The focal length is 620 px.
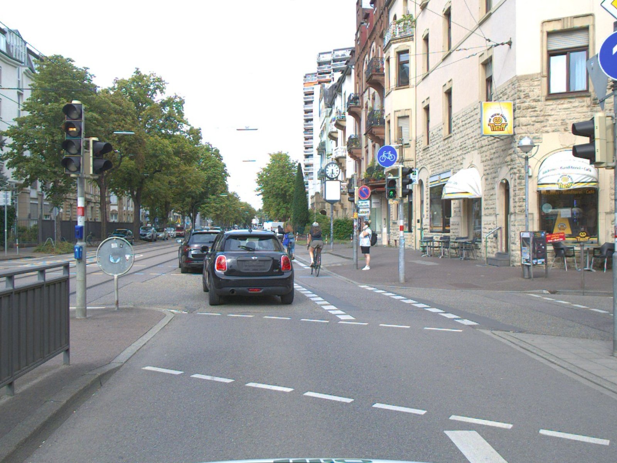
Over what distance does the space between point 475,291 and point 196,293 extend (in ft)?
22.0

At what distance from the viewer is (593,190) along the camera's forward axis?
64.1ft

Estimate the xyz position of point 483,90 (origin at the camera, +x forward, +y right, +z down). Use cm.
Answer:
(2369, 659, -509)

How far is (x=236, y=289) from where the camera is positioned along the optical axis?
1155cm

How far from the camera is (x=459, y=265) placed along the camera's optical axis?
21.7 metres

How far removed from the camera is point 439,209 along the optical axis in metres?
31.1

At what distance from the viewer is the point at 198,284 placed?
16.6 metres

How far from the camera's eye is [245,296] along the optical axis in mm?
11634

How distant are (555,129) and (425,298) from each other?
9.39 metres

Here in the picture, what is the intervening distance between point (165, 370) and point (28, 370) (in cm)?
163

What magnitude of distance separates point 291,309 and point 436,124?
20.4 m

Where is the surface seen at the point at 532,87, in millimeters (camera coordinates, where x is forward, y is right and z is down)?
(20060, 7146, -4368)

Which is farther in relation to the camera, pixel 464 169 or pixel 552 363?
pixel 464 169

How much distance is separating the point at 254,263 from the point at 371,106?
38.8m

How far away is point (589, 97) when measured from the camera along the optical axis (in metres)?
19.3

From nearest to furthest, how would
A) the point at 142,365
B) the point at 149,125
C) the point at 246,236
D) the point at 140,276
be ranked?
the point at 142,365
the point at 246,236
the point at 140,276
the point at 149,125

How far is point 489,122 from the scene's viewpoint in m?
20.3

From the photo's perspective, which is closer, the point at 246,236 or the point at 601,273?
the point at 246,236

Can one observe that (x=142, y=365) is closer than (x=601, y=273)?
Yes

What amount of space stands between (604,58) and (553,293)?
8104 millimetres

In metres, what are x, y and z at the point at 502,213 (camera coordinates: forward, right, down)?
(21.90, 6.75, -0.59)

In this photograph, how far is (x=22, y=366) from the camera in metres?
5.15

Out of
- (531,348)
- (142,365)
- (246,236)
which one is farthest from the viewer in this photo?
(246,236)
